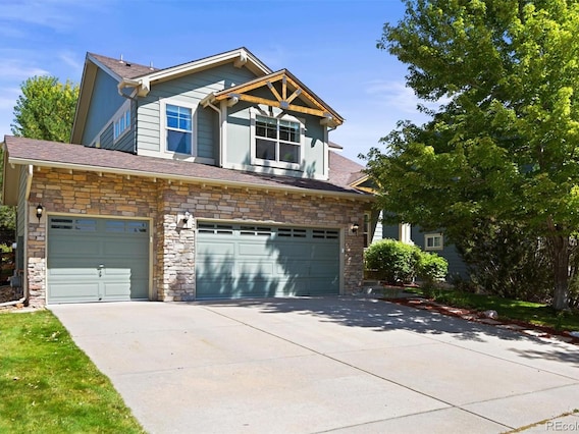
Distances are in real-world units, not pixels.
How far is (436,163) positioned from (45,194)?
8764 mm

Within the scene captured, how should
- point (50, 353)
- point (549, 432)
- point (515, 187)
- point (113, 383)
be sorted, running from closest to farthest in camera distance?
point (549, 432)
point (113, 383)
point (50, 353)
point (515, 187)

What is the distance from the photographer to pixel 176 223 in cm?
1234

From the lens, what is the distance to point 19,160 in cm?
1024

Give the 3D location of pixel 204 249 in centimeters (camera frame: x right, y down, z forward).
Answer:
(-227, 86, 1294)

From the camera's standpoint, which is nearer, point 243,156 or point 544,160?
point 544,160

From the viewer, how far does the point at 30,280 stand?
10795 mm

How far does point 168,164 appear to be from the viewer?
1317 cm

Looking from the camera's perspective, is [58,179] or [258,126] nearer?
[58,179]

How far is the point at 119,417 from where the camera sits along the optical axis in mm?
4335

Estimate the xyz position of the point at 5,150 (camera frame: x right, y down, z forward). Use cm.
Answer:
(-728, -171, 1241)

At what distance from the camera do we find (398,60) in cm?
1329

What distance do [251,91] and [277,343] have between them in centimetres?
944

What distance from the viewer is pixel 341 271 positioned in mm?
15186

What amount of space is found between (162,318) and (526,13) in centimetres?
969

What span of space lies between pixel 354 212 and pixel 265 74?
5.32 m

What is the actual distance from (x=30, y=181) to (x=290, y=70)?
8326 mm

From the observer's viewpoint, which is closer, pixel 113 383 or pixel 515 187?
pixel 113 383

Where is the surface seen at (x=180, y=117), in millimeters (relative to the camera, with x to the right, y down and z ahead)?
(-3259, -2983, 14567)

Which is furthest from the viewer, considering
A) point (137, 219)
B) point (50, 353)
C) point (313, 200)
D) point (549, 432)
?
point (313, 200)

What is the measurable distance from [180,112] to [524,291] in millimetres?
11521

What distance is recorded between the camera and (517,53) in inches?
413

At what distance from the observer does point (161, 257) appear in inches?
483
